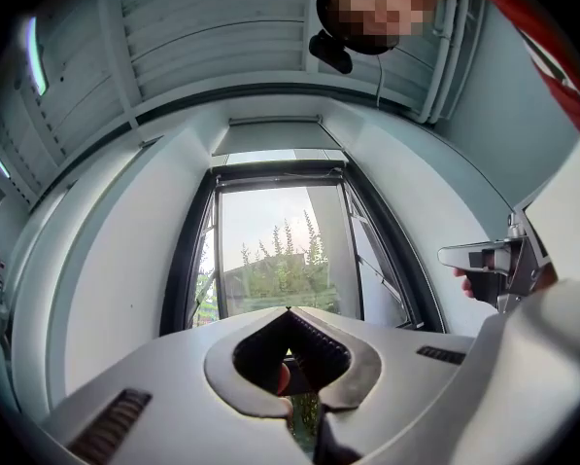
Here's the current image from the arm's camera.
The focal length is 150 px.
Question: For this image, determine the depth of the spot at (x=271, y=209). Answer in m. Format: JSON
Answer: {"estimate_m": 0.74}

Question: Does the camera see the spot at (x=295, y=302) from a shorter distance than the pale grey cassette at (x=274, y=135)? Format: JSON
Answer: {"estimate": true}

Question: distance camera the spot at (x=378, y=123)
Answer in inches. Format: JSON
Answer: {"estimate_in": 20}

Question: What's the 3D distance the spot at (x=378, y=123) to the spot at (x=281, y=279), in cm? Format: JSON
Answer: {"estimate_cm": 84}

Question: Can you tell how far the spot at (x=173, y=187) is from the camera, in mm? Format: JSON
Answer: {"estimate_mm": 383}

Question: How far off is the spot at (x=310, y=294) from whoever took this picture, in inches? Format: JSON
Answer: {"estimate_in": 25}

